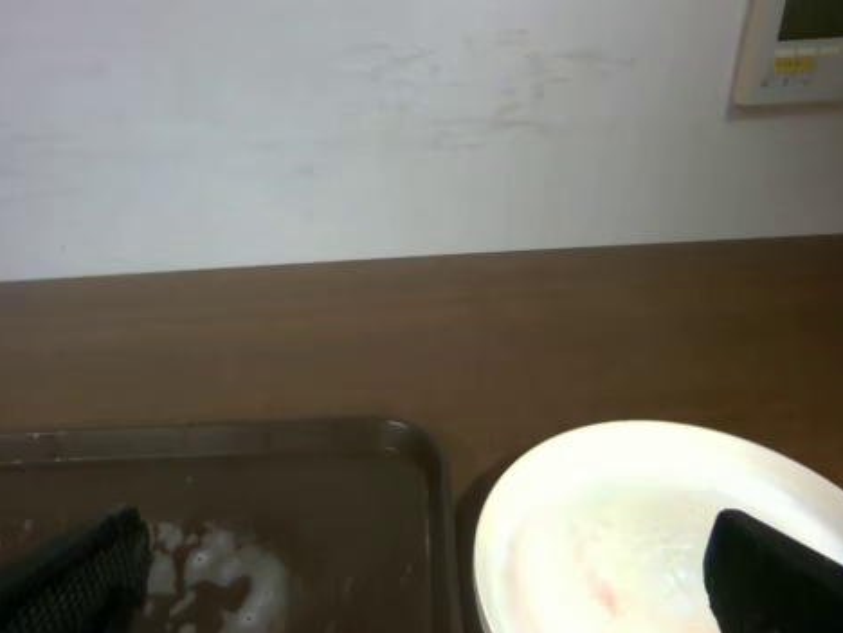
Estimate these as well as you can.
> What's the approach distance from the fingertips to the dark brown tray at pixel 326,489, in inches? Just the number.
7.8
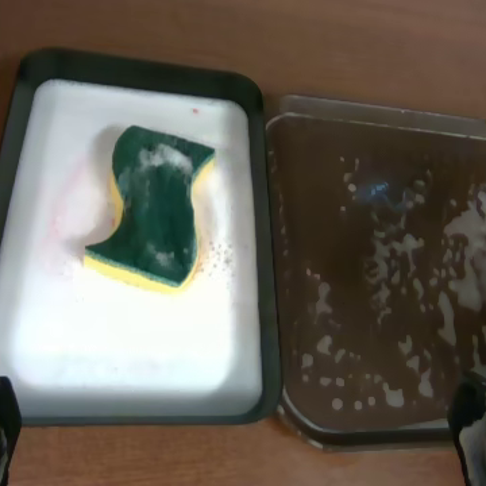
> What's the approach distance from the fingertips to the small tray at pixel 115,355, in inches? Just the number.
5.8
